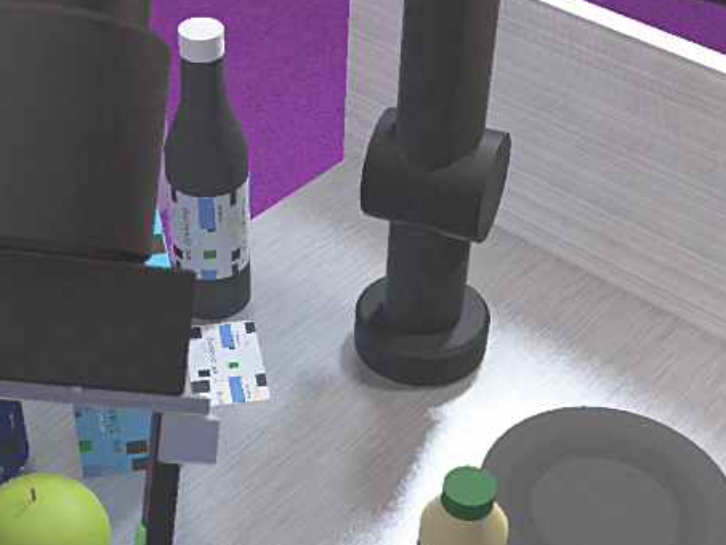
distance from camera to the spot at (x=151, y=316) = 40.8 centimeters
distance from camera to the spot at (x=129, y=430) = 84.7 centimeters
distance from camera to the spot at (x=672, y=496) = 87.3 centimeters
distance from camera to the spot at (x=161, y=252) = 80.8 centimeters
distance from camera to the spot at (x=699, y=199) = 95.5 centimeters
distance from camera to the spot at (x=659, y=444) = 89.7 centimeters
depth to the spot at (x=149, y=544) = 41.6 centimeters
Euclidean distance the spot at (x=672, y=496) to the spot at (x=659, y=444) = 3.9 centimeters
